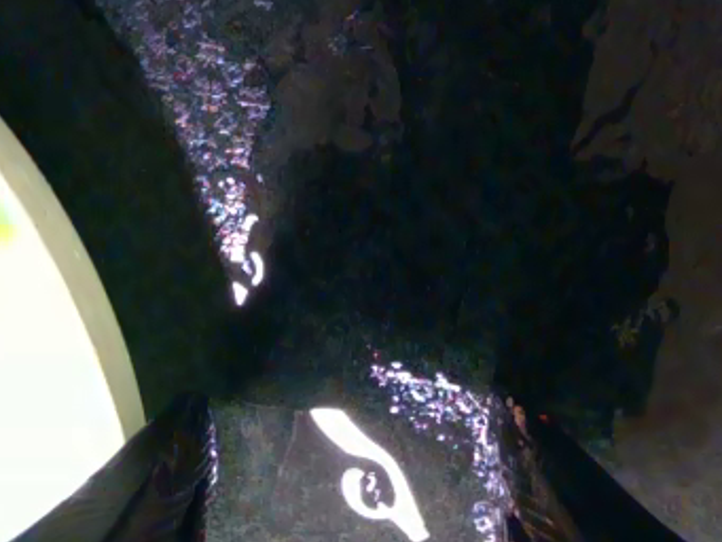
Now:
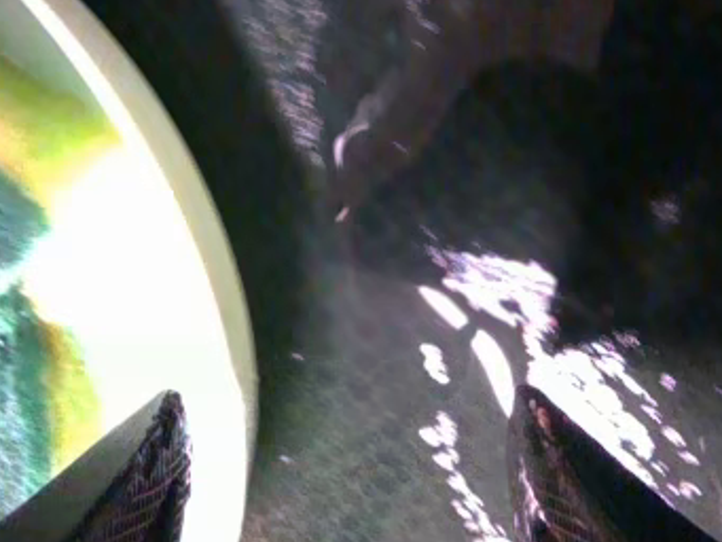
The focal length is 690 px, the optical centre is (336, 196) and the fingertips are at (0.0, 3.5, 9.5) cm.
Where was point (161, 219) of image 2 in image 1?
[51, 335]
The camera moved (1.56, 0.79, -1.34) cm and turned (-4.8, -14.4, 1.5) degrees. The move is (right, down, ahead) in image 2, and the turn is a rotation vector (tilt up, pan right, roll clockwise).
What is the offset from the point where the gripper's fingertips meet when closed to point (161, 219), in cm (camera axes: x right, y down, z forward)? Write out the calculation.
Match in image 1: (51, 335)
Lens distortion: small
With the camera's turn undone = (51, 335) rotated by (4.8, 14.4, -1.5) degrees = (244, 273)
Disparity in x = 244 - 161 = 83 px
Pixels from centre = 244 - 336 = -92 px
Depth = (focal length * move right - pixels from centre * move ahead) / disparity = (690 * 1.56 - (-92) * (-1.34)) / 83 = (1076.4 - 123.28) / 83 = 953.12 / 83 = 11.5 cm
Right of the camera = (x - centre x) * depth / focal length = (161 - 336) * 11.5 / 690 = -2.9 cm
Down from the camera = (y - centre y) * depth / focal length = (219 - 196) * 11.5 / 690 = 0.4 cm
From the fingertips = (right, down, depth) - fingertips = (-2.9, 0.4, 11.5) - (0.0, 3.5, 9.5) = (-2.9, -3.1, 2.0) cm
Would closing now pinch that exact spot? no
